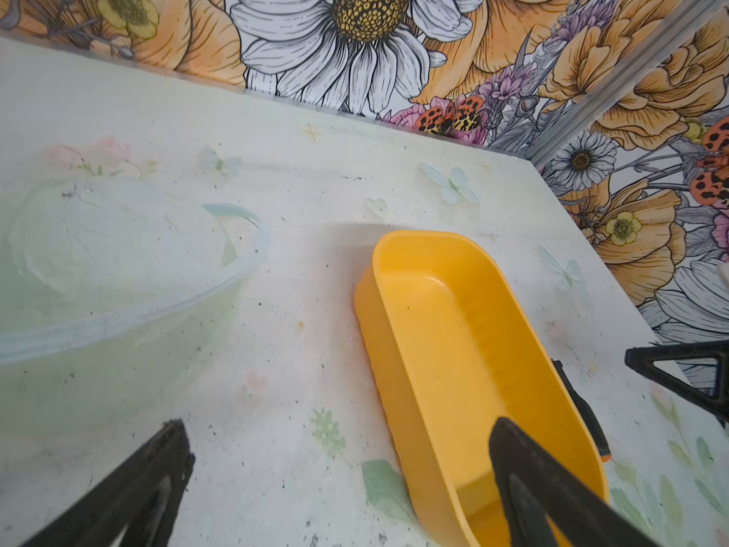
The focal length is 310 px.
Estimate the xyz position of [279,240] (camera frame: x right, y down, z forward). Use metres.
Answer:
(-0.087, -0.031, 0.303)

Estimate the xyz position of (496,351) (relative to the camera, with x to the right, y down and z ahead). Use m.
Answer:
(0.141, 0.078, 0.344)

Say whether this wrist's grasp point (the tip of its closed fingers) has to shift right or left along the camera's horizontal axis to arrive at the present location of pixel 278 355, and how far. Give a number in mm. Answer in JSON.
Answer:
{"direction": "left", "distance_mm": 65}

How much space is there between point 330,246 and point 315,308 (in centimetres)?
7.4

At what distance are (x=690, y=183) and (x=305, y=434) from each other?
32.81 inches

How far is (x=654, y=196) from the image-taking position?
678mm

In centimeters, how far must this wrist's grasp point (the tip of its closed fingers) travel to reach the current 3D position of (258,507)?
15.0

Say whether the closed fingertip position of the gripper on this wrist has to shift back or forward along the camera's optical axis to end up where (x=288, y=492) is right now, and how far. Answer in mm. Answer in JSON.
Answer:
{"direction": "forward", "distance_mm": 112}

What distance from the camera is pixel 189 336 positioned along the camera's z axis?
8.81 inches

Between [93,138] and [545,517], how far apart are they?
1.277ft

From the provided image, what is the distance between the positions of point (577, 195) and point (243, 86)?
2.640 ft

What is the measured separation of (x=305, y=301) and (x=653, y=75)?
2.823 feet

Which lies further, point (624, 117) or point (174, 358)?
point (624, 117)

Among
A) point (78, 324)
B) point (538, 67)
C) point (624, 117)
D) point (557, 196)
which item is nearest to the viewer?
point (78, 324)

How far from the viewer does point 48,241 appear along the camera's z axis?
0.207 metres

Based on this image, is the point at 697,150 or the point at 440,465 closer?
the point at 440,465

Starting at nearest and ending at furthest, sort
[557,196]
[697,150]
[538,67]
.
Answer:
[538,67]
[697,150]
[557,196]

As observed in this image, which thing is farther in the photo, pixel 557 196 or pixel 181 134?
pixel 557 196

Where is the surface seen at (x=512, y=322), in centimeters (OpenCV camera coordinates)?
(15.3, 4.7, 33.1)

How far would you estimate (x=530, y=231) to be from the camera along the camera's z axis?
0.596 metres

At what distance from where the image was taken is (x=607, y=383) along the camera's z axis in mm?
465

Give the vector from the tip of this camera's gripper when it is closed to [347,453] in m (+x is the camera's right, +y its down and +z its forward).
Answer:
(-0.008, 0.081, 0.142)

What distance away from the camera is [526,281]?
503 millimetres

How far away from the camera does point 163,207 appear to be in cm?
26.2

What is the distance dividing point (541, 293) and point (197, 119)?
0.535 metres

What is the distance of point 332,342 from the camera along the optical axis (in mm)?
277

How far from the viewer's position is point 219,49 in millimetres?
370
